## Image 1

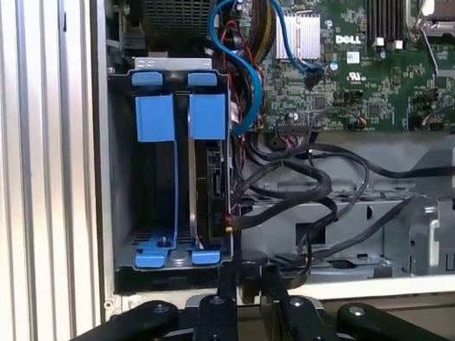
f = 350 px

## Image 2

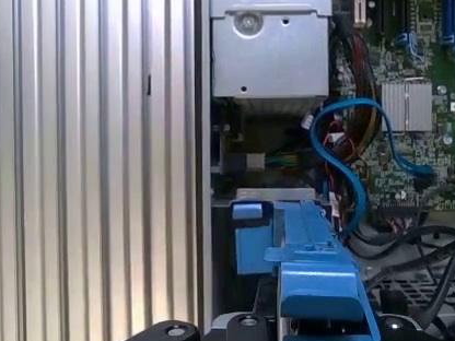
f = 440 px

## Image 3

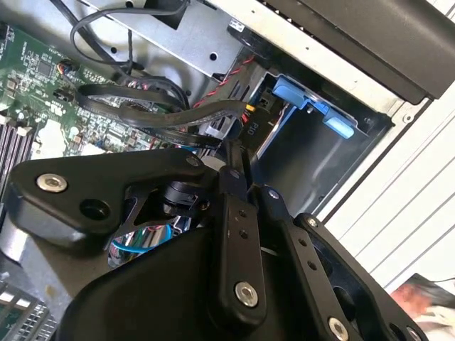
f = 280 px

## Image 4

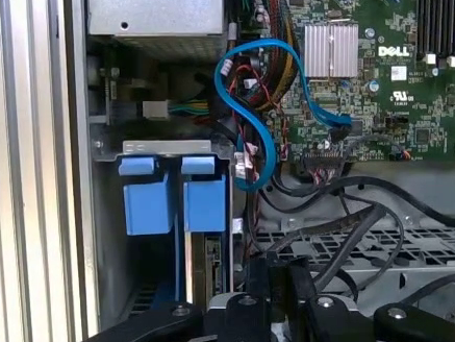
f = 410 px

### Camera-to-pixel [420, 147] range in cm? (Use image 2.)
It's about 36.7 cm away.

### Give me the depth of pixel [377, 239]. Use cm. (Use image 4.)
It's about 33.9 cm away.

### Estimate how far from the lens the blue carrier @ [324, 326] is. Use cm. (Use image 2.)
About 10.3 cm.

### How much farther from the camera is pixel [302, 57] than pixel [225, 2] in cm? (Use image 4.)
Roughly 13.2 cm farther from the camera.

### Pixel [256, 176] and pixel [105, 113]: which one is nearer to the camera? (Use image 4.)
Pixel [105, 113].

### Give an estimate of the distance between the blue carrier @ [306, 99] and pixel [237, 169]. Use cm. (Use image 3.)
Somewhere around 5.8 cm.

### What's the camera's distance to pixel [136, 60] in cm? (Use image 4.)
It's roughly 24.2 cm from the lens.

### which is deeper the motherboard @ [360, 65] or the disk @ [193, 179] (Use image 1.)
That's the motherboard.

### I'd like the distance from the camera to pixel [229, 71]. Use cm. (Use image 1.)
Somewhere near 26.8 cm.

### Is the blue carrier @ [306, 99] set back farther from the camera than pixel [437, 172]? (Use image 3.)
No.

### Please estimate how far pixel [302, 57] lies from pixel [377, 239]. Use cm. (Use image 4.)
Around 16.1 cm, point to point.

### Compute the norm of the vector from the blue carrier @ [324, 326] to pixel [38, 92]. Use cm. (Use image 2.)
About 37.6 cm apart.

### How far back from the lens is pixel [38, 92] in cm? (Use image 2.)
The camera is 40.7 cm from pixel [38, 92].

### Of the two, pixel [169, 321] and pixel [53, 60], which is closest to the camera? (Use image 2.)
Going with pixel [169, 321].

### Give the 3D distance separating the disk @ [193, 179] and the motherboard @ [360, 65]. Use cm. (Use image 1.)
It's about 24.4 cm.

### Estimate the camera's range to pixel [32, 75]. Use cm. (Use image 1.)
Around 32.9 cm.

